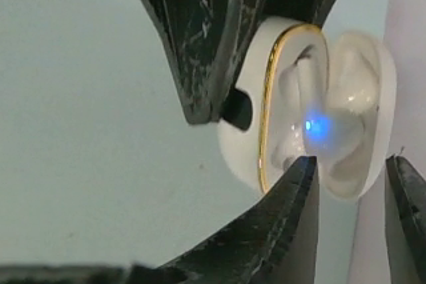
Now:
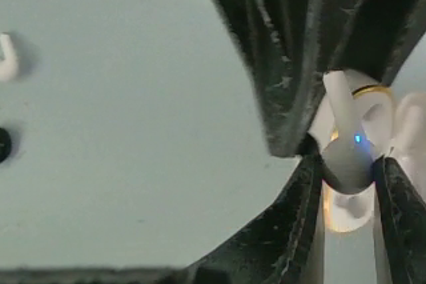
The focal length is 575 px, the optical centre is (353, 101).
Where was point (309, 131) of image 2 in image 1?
[237, 85]
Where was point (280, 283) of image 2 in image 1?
on the gripper
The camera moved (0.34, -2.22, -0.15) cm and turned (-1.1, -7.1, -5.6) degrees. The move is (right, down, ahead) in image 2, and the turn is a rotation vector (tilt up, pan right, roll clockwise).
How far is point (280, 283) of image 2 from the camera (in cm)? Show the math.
Same point in image 1: it moves with the camera, so can't triangulate
Depth by eye ≈ 6.9 cm
